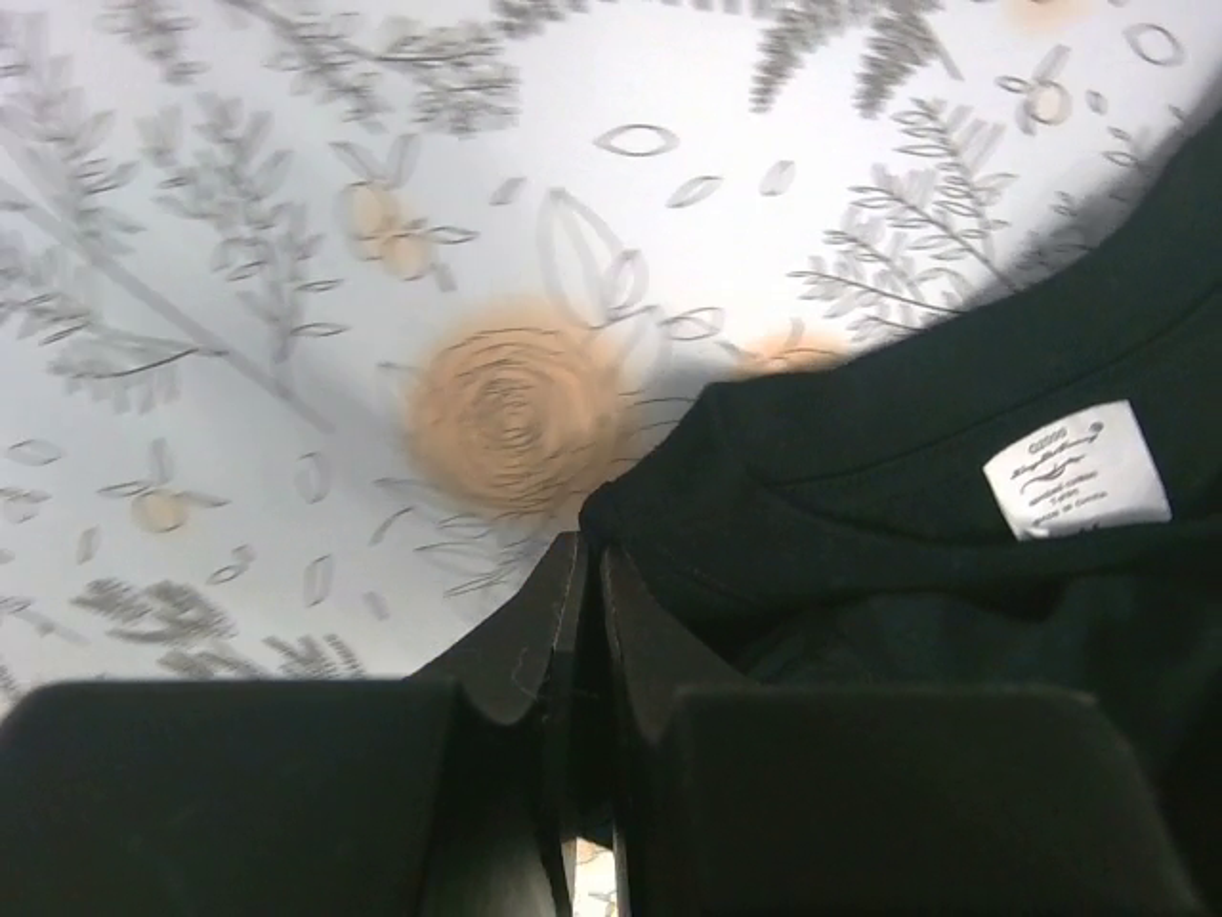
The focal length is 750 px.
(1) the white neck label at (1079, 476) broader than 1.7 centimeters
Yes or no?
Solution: yes
